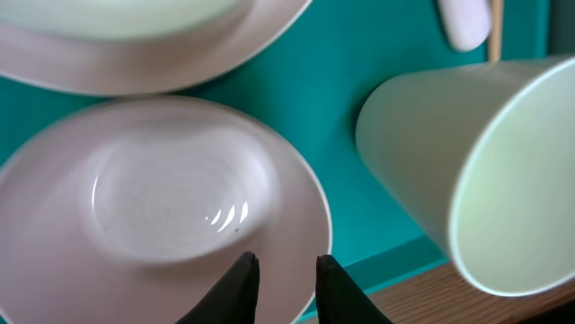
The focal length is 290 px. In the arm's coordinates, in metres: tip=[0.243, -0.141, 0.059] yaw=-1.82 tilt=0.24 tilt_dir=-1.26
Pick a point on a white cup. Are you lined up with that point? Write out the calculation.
White cup: at (465, 134)
Where the gripper would land: (263, 193)
Offset right in the image: about 0.047 m
Offset up in the image: about 0.045 m
Image right, in the arm's axes = (cos(yaw), sin(yaw)) = (cos(-1.82), sin(-1.82)) = (-0.247, -0.969)
Image up, in the arm's axes = (-sin(yaw), cos(yaw)) = (0.969, -0.247)
Move = offset right * image right + offset up * image up = 0.047 * (-0.247, -0.969) + 0.045 * (0.969, -0.247) = (0.032, -0.057) m
New position = tip + move = (0.243, -0.141) + (0.032, -0.057) = (0.275, -0.198) m
Length of the move = sqrt(0.032^2 + (-0.057)^2) = 0.065 m
Lined up (within 0.02 m)? 0.065 >= 0.02, so no
